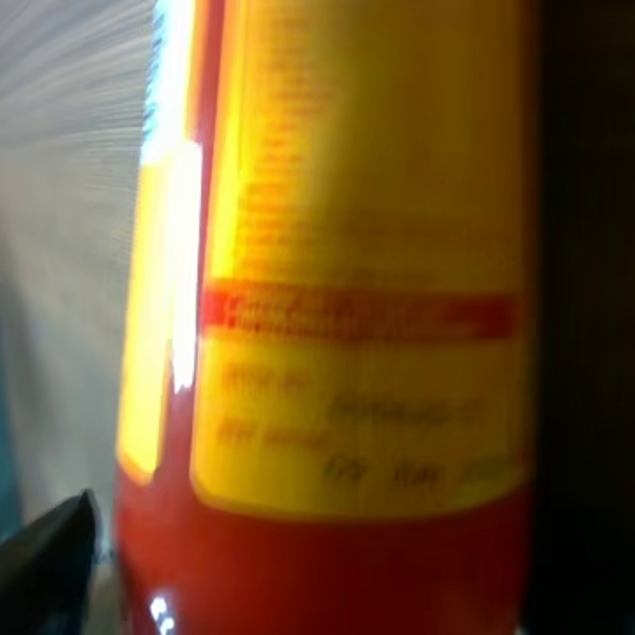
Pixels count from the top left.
Prompt: In a straight line, how far is the bottle at column 328, row 431 from the fingertips (mm)? Reply in plain English.
Response: 39 millimetres in a straight line.

